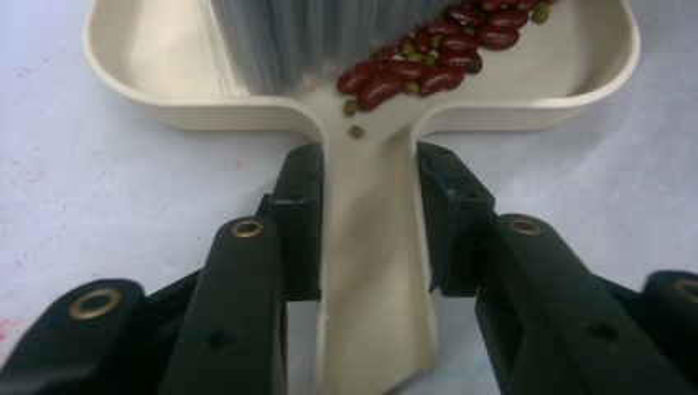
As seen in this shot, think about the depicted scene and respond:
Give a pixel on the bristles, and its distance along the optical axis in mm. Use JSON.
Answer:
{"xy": [313, 38], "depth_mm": 101}

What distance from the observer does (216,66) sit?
124 millimetres

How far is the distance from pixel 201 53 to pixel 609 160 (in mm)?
146

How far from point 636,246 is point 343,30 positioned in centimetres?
11.2

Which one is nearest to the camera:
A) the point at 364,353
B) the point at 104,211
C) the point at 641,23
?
the point at 364,353

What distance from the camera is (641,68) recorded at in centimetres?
13.1

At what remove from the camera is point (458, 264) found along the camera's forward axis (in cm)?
7.1

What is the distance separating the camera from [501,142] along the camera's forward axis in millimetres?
122

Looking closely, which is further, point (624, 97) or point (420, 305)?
point (624, 97)

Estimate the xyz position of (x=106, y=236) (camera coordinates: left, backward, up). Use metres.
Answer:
(0.077, -0.112, -0.012)

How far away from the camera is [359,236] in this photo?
99 millimetres

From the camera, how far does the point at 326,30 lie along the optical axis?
0.335 feet

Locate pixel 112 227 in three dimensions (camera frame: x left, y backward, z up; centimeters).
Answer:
(7.5, -11.3, -1.0)

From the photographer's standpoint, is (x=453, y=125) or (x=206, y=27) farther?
(x=206, y=27)

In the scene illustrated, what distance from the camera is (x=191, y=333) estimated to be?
0.142 ft

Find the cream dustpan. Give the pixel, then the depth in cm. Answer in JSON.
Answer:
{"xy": [148, 63], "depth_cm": 12.4}

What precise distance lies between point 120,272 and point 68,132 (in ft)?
0.184

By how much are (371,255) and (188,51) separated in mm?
98

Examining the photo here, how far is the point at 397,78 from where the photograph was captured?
111mm
